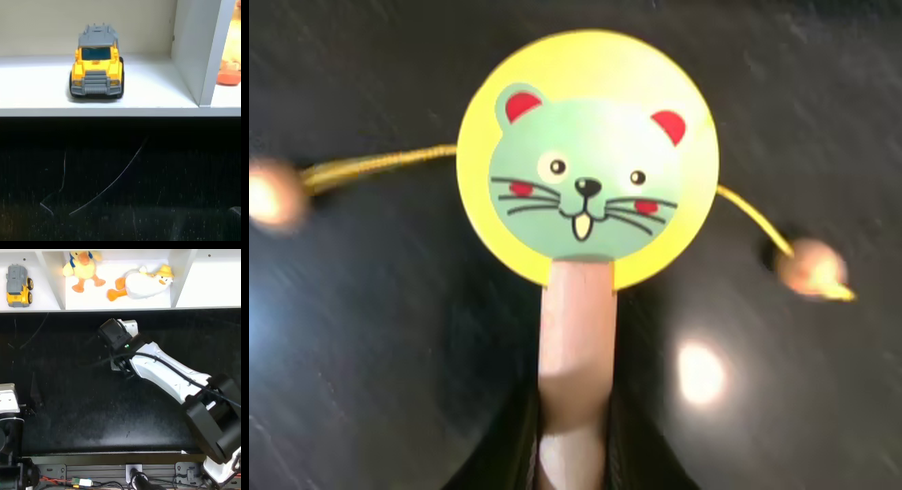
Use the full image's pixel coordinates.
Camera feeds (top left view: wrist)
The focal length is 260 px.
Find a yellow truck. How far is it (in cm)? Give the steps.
Location: (97, 65)
Edge pixels: (75, 59), (122, 62)
Size in pixels = sqrt((122 - 75)^2 + (62 - 59)^2) = 47 px
True size ≈ 5.3 cm
Depth = focal length * true size / size in pixels = 260 * 5.3 / 47 = 29.3 cm
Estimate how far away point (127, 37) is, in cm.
43.6
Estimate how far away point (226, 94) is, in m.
0.301
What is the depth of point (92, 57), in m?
0.281
